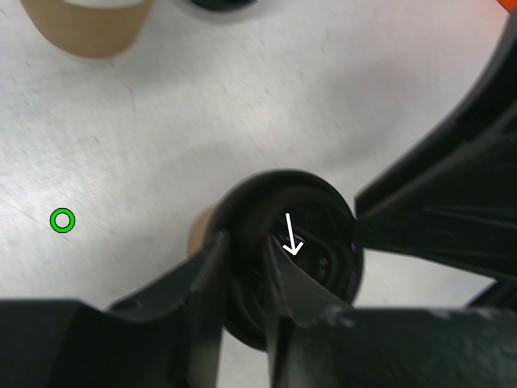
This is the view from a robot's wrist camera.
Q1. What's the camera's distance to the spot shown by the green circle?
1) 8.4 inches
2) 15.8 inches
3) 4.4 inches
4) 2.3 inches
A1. 1

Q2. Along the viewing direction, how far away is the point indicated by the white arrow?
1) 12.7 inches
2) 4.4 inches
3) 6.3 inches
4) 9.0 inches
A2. 3

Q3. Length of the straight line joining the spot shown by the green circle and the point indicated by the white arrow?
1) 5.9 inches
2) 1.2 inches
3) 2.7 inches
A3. 1

